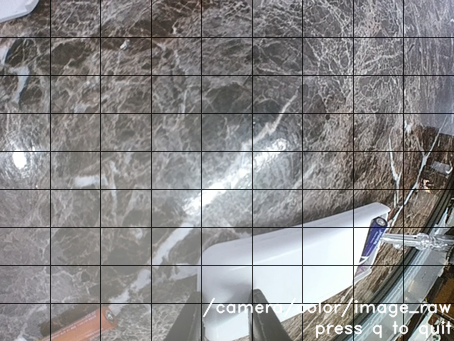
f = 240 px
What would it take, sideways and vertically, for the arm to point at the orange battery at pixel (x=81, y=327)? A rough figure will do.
2 inches to the left, 0 inches down

